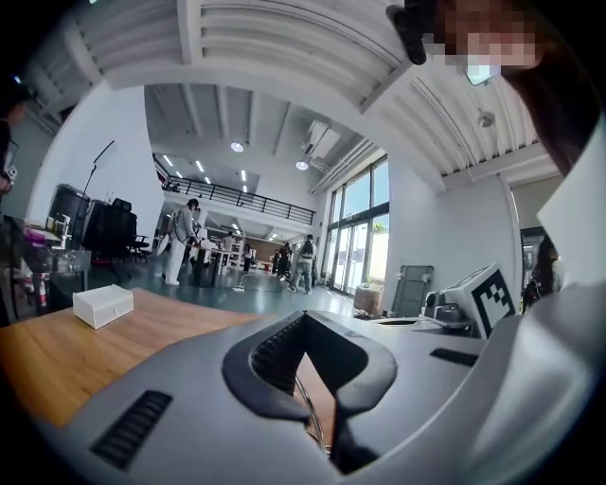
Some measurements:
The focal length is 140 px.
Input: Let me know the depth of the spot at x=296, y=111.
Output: approximately 4.07 meters
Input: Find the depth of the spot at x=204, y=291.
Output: approximately 2.24 meters
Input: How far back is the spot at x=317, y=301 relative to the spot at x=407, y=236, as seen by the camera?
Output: approximately 0.88 meters
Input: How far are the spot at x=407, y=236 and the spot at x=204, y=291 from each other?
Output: approximately 4.04 meters
